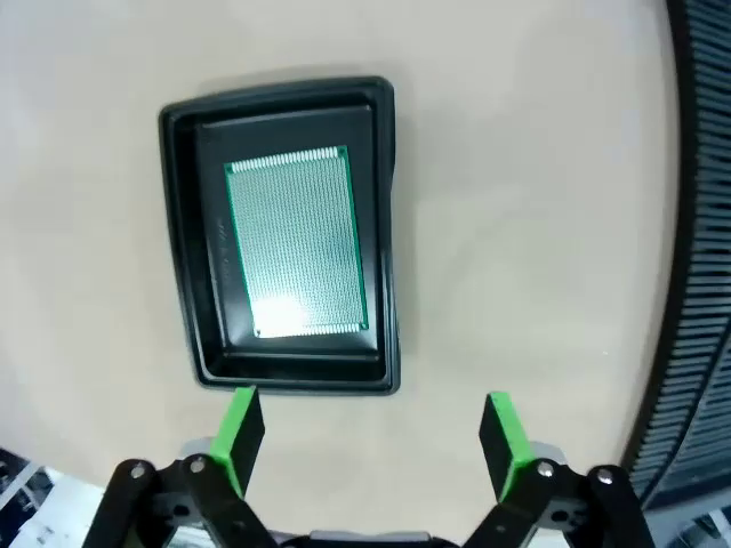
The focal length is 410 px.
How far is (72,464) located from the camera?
375mm

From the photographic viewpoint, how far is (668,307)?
0.238m

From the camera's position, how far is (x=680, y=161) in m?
0.210

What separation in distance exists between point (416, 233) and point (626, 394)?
0.213m

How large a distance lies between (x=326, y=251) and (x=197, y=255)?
0.084 meters

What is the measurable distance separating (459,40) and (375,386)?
219 mm

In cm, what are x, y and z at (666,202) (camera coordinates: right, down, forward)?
(20.6, -5.6, 22.1)

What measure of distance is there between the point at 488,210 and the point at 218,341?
0.666ft

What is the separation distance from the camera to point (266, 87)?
0.202 metres

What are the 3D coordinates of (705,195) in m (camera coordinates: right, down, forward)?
(0.222, -0.058, 0.195)

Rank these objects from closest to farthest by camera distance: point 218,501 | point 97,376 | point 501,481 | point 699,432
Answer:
1. point 218,501
2. point 501,481
3. point 699,432
4. point 97,376

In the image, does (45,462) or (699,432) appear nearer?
(699,432)

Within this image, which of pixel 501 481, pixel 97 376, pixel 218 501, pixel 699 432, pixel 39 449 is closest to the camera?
pixel 218 501

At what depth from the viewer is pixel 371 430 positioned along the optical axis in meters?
0.300

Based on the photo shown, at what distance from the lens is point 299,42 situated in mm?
216

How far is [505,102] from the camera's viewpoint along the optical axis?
216 millimetres

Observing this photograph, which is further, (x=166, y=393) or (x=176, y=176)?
(x=166, y=393)

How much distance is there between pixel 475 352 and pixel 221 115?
226 millimetres

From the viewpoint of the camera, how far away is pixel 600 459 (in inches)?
11.50

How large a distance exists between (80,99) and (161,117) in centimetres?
11.1

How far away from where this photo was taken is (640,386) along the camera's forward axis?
0.266 m

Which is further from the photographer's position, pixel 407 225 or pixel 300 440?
pixel 300 440

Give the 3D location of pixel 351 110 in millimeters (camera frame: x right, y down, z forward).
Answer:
(-8, -103, 226)
